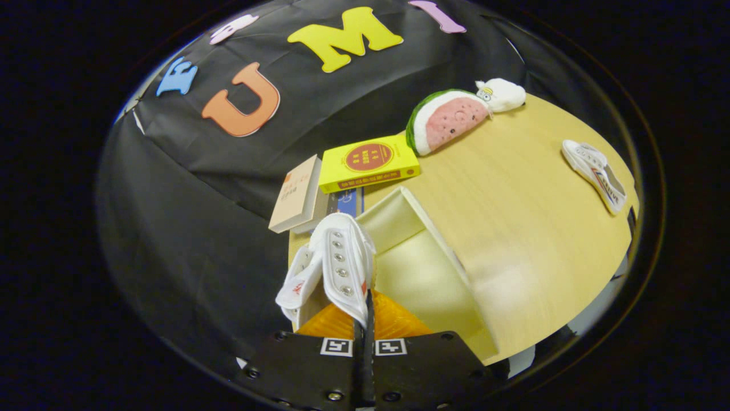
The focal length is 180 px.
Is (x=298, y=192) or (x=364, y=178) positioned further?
(x=298, y=192)

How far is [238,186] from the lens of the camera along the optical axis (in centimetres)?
75.3

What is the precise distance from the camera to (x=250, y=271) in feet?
2.32

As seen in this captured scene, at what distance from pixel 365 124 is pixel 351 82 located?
0.718 feet

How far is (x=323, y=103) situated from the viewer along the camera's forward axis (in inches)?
22.53

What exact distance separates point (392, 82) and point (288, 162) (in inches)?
23.29

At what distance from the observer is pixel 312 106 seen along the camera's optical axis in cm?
57.4

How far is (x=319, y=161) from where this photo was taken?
620 mm

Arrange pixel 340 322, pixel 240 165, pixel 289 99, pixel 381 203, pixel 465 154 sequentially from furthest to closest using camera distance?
1. pixel 240 165
2. pixel 289 99
3. pixel 465 154
4. pixel 381 203
5. pixel 340 322

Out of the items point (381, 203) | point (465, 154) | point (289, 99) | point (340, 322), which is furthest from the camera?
point (289, 99)

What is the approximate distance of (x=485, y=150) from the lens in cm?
40.4

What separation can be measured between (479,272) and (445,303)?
0.289 feet

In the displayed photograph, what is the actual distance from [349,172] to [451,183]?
264mm

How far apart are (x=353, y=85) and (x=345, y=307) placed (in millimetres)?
746

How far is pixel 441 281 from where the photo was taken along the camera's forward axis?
28.9 centimetres

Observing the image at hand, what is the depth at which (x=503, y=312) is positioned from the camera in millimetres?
194

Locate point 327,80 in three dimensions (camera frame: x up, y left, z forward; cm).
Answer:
(54.3, 15.8, 50.3)

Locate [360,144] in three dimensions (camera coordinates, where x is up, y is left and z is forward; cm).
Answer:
(22.8, 3.2, 54.1)

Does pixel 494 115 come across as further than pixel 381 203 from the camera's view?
Yes

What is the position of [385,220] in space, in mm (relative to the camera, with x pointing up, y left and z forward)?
(-21, -24, 287)

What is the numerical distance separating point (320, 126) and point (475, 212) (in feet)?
2.12

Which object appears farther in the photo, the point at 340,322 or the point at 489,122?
the point at 489,122

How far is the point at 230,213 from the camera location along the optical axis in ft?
2.39
